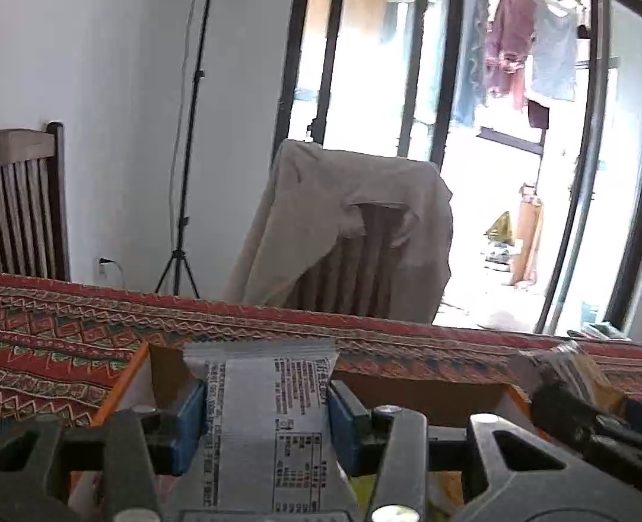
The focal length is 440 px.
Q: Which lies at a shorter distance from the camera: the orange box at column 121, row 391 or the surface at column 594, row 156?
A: the orange box at column 121, row 391
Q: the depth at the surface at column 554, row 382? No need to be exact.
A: 16 cm
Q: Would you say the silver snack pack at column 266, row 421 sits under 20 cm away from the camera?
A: yes
